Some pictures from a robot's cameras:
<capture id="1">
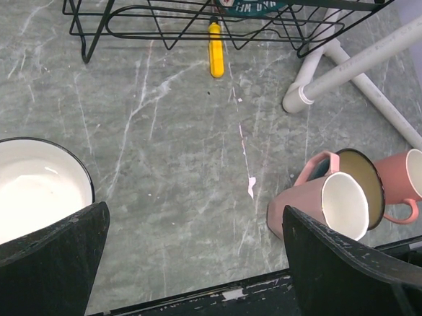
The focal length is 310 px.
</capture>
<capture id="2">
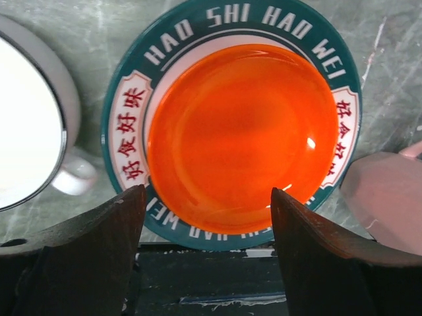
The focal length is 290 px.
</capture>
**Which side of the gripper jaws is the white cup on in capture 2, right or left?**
left

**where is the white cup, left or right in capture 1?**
left

